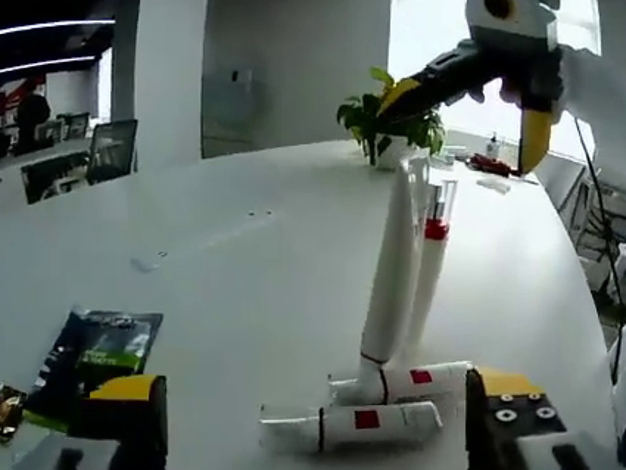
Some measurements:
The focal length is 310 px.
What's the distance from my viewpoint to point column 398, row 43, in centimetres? Roughly 220.7 cm
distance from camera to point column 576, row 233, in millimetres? Roughly 1593 mm
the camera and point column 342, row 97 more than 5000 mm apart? Nope
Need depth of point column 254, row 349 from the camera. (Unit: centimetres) Roughly 26.5 cm
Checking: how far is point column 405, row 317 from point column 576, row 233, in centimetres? Roughly 226.1 cm
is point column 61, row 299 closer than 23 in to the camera Yep
